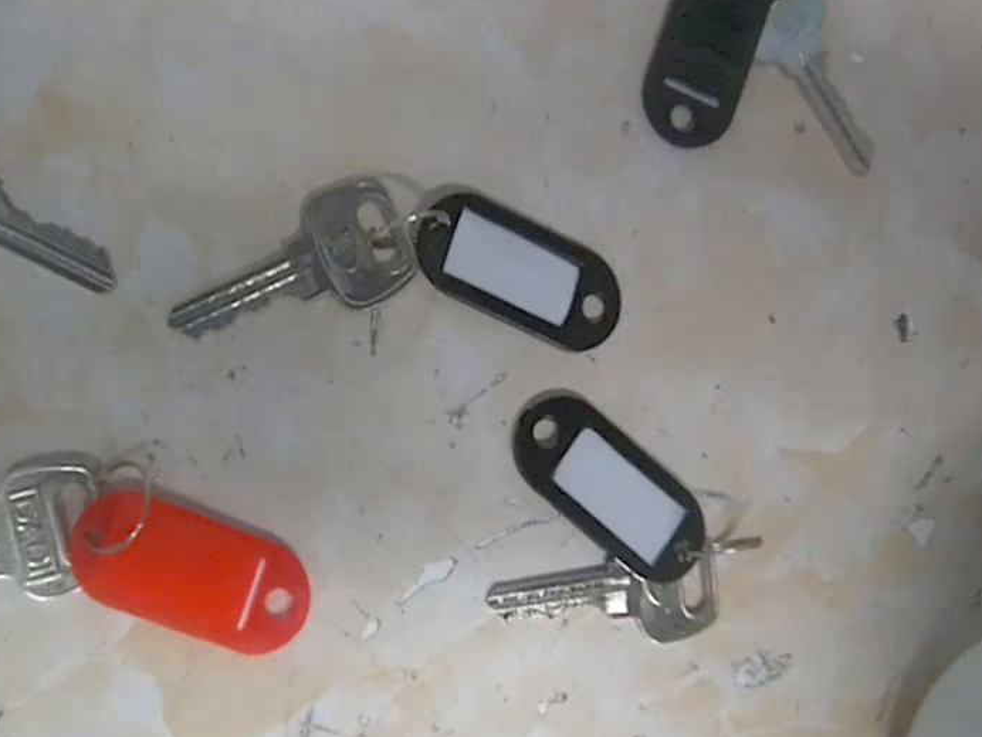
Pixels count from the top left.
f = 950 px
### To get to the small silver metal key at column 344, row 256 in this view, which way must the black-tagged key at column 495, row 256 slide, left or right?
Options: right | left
left

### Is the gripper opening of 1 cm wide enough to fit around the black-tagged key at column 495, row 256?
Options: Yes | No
No

